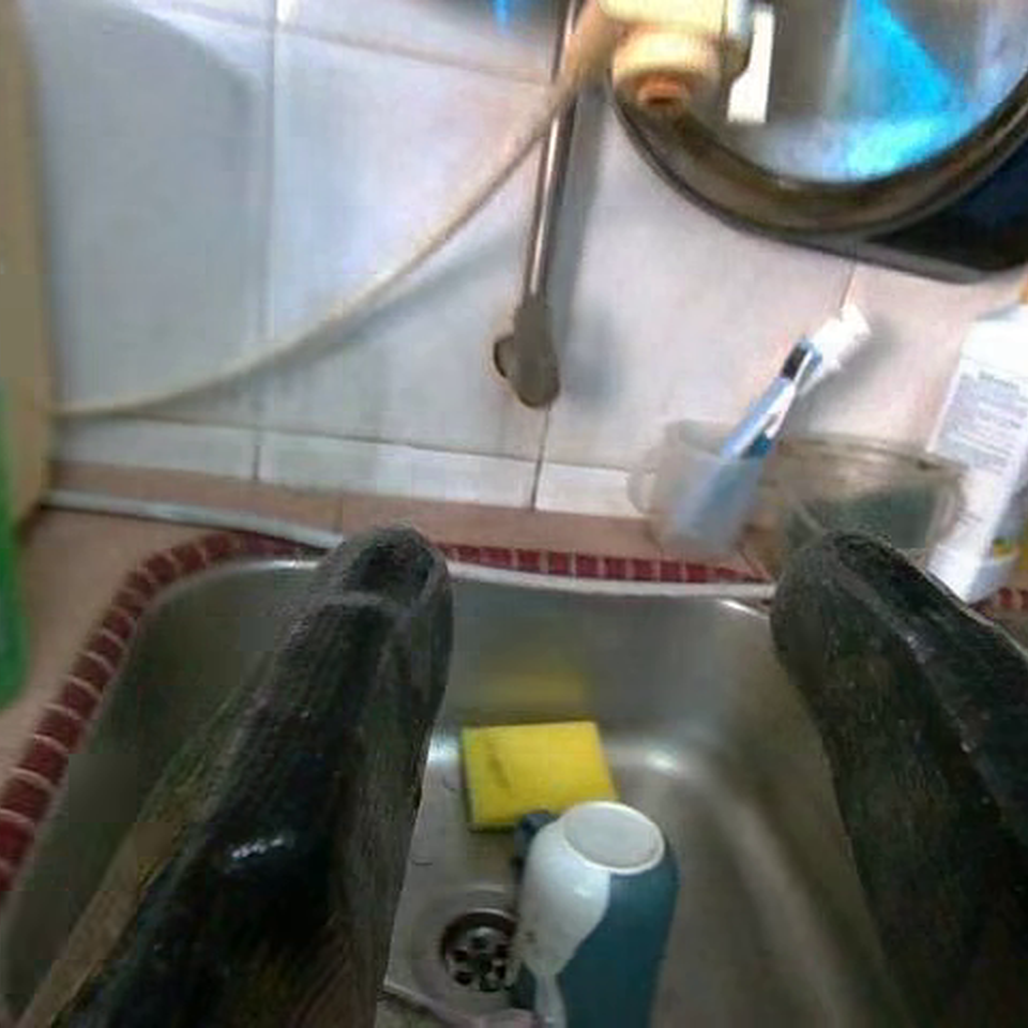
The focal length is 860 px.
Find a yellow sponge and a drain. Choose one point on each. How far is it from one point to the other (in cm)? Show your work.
Yellow sponge: pixel (530, 769), depth: about 56.7 cm
Drain: pixel (474, 941), depth: about 48.9 cm
Offset in the image plane: about 8.1 cm
Depth offset = 56.7 - 48.9 = 7.8 cm
Total distance = sqrt(offset in the image plane^2 + depth offset^2) = sqrt(8.1^2 + 7.8^2) = 11.2 cm
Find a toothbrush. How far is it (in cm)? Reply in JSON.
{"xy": [774, 407], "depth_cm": 54.4}
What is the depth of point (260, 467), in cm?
58.2
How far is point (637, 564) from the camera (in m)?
0.582
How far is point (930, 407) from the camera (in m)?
0.648
